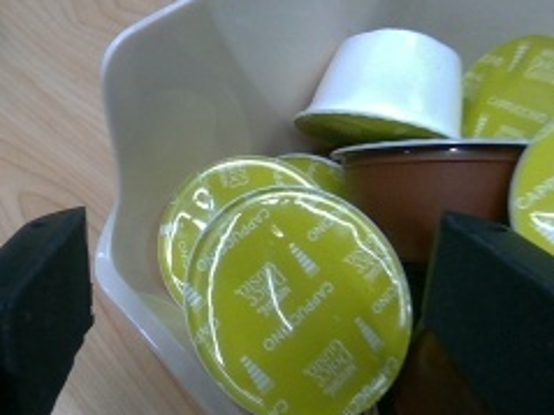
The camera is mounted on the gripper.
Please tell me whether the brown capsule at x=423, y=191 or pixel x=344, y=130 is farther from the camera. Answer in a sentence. When the brown capsule at x=423, y=191 and pixel x=344, y=130 are compared by camera distance, the farther is pixel x=344, y=130.
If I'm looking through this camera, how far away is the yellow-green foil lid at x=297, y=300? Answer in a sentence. Seen from the camera, the yellow-green foil lid at x=297, y=300 lies at a depth of 111 mm.
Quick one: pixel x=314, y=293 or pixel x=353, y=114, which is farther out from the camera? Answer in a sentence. Comparing how far pixel x=353, y=114 and pixel x=314, y=293 are from the camera, the farther is pixel x=353, y=114.
